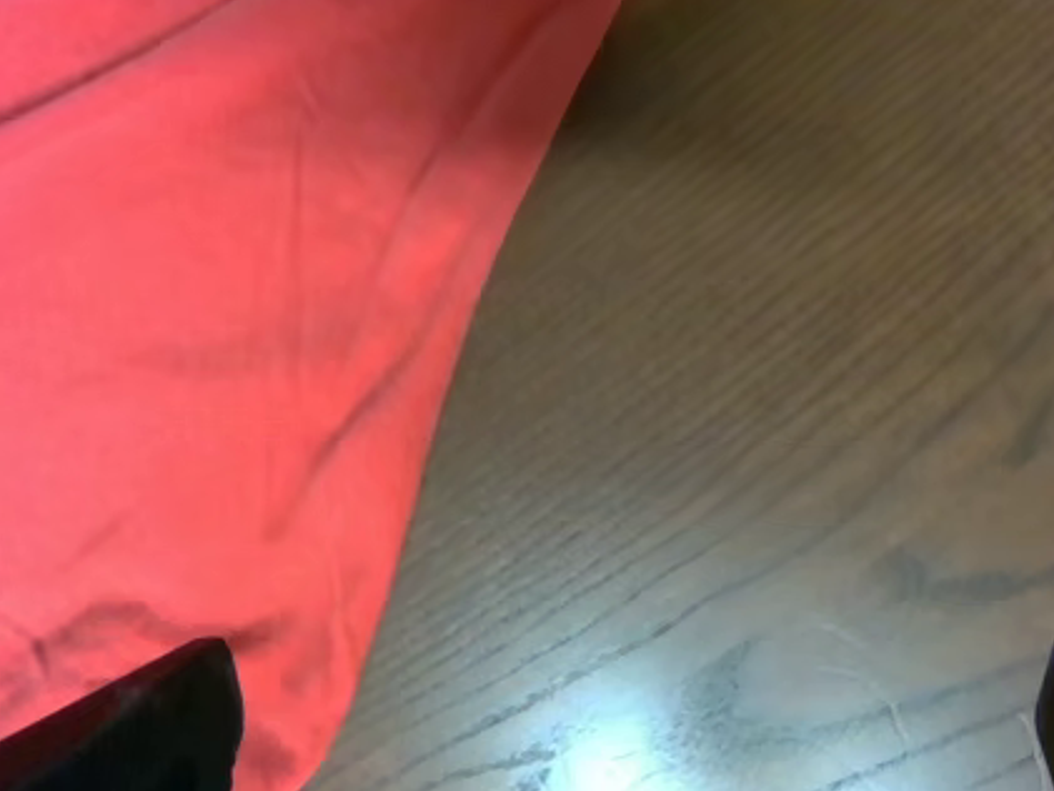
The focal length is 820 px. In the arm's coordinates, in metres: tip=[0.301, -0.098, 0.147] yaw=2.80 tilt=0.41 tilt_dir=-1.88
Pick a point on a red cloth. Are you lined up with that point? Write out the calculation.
Red cloth: at (186, 156)
Spot straight below the gripper: (643, 507)
Error right in the picture ≈ -0.142 m
Error up in the picture ≈ 0.108 m
Picture right, in the arm's axes = (cos(yaw), sin(yaw)) = (cos(2.80), sin(2.80)) = (-0.942, 0.335)
Picture up, in the arm's axes = (-sin(yaw), cos(yaw)) = (-0.335, -0.942)
Move = error right * picture right + error up * picture up = -0.142 * (-0.942, 0.335) + 0.108 * (-0.335, -0.942) = (0.098, -0.149) m
Target = tip + move = (0.301, -0.098) + (0.098, -0.149) = (0.399, -0.247) m
Length of the move = sqrt(0.098^2 + (-0.149)^2) = 0.178 m
Lined up (within 0.02 m)? 0.178 >= 0.02, so no
